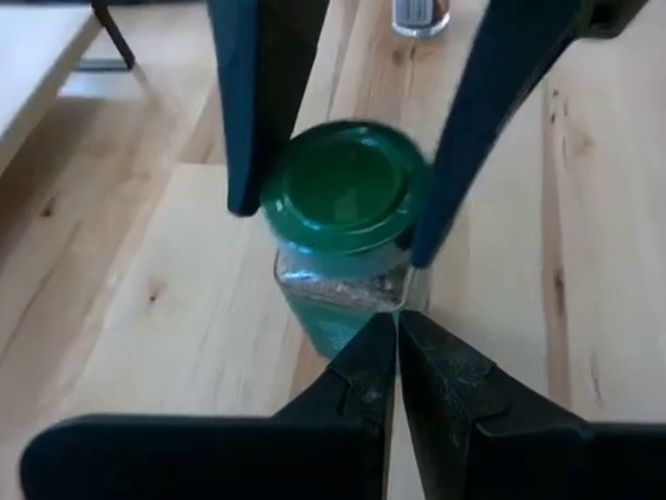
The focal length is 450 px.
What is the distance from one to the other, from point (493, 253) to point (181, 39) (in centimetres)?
28.5

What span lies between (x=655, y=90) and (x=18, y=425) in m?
0.377

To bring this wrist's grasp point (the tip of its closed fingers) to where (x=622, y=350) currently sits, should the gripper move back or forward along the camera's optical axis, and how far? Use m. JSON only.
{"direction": "forward", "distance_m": 0.075}

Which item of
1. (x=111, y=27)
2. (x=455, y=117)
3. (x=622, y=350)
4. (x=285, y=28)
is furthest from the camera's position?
(x=111, y=27)

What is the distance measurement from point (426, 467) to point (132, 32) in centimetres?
39.4

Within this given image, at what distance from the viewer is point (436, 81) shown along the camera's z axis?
0.936 ft

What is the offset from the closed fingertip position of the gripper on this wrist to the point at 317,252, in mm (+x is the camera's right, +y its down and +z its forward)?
(-18, -19, 3)

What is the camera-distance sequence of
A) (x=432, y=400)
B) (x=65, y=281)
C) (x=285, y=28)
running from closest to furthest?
(x=432, y=400) < (x=285, y=28) < (x=65, y=281)

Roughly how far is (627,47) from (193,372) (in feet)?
1.048

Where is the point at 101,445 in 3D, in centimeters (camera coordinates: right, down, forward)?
(-1.8, 1.5, 3.5)

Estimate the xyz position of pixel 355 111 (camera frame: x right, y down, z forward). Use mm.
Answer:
(15, -86, 280)

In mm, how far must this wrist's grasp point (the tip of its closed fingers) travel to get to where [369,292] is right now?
15

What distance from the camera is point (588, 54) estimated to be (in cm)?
27.9

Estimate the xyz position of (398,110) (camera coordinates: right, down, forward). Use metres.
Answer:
(0.041, -0.086, 0.276)

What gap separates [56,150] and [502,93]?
0.302m

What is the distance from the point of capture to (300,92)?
13.3 centimetres

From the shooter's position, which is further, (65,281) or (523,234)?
(65,281)

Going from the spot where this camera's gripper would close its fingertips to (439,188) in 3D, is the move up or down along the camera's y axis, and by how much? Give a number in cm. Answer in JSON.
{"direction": "up", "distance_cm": 3.4}

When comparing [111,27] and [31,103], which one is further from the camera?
[111,27]

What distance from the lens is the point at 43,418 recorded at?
0.205 metres

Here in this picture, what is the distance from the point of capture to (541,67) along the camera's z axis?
9.2cm

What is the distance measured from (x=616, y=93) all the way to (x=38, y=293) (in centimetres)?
34.4

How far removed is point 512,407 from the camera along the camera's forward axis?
6.0 cm

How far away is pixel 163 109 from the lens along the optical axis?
30.7 cm

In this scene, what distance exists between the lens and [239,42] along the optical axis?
108mm

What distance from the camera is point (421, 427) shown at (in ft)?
0.272

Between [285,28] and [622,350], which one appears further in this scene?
[622,350]
